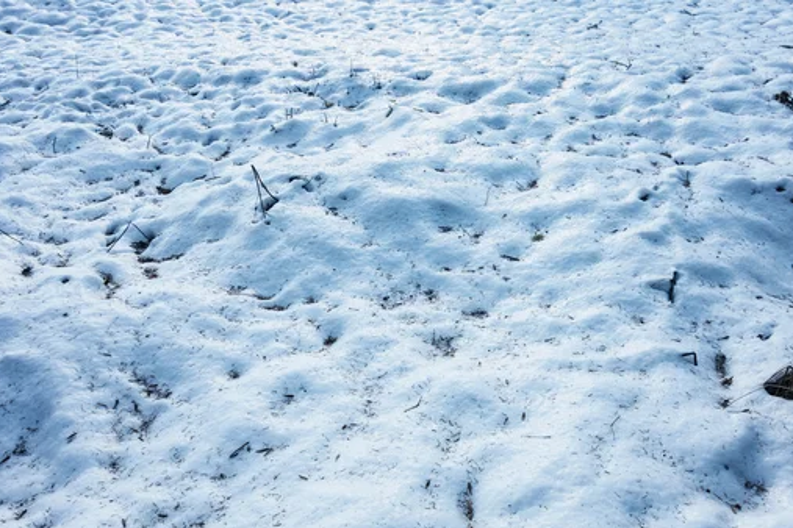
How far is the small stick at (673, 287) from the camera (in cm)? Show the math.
Edge pixels: (676, 270), (669, 302)
Real size ≈ 24.2 cm
Size in pixels = √((676 - 669)² + (302 - 270)²) = 33 px
Focal length ≈ 540 px
Distance = focal length × real size / size in pixels = 540 × 24.2 / 33 = 396.0 cm
